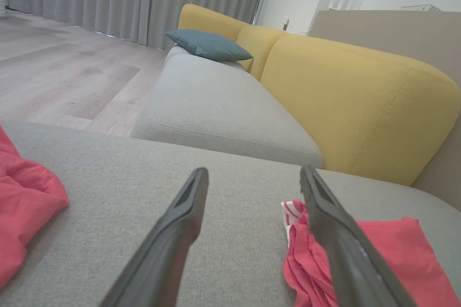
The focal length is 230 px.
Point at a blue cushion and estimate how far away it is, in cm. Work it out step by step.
Location: (206, 44)
Opposite edges: (165, 33), (252, 57)
Apparent span = sqrt((252 - 165)**2 + (57 - 33)**2) = 90 px
Physical span ~ 65.6 cm
Depth = focal length * physical span / apparent span = 230 * 65.6 / 90 = 167.6 cm
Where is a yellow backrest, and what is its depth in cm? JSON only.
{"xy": [372, 102], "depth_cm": 65.5}
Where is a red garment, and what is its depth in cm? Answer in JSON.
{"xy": [6, 195], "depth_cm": 17.9}
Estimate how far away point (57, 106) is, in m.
1.098
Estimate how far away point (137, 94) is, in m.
1.559
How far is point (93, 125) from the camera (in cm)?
106.5
